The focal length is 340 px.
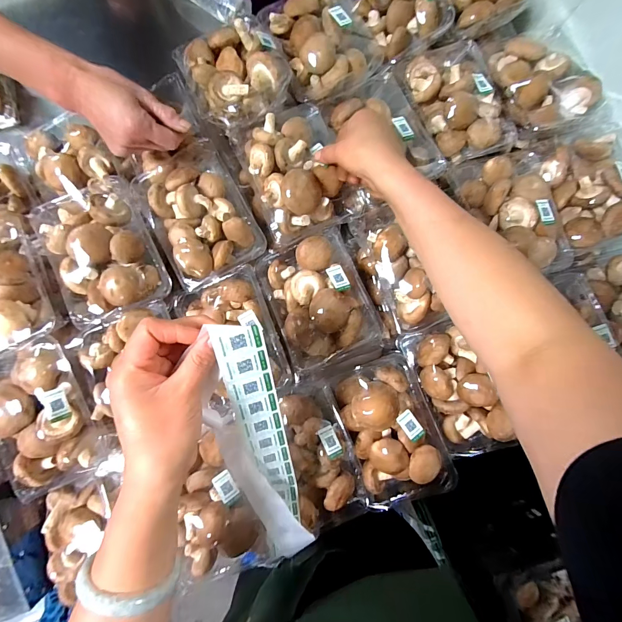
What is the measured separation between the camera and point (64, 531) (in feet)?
1.277

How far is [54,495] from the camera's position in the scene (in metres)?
0.425

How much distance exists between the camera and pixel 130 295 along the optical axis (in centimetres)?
41.0

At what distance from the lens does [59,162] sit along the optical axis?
46.7 centimetres

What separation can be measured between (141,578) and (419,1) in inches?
26.68

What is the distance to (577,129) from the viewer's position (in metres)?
0.485

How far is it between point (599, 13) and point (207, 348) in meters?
0.623

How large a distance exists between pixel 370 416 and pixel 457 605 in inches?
8.02

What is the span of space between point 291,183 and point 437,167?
0.200 meters

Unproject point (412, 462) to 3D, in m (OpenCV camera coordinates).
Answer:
(0.122, 0.183, 0.407)

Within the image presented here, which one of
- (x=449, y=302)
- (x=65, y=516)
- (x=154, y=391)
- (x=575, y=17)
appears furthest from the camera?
(x=575, y=17)

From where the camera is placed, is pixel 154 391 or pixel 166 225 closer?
pixel 154 391

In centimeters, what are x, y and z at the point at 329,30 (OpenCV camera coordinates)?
(2.5, -37.2, 44.7)

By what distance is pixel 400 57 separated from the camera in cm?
47.3

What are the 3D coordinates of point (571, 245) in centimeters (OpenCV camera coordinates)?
(34.5, -8.7, 44.7)

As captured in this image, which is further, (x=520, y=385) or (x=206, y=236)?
(x=206, y=236)

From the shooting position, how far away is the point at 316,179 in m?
0.433

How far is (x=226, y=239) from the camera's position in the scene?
0.445 meters

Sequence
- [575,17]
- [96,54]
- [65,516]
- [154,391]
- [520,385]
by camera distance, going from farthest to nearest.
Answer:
[96,54] → [575,17] → [65,516] → [520,385] → [154,391]

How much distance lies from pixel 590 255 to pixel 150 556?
66.0cm

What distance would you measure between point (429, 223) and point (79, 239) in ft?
1.282

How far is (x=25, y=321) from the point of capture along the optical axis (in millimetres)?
399

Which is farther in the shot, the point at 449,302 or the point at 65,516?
the point at 65,516
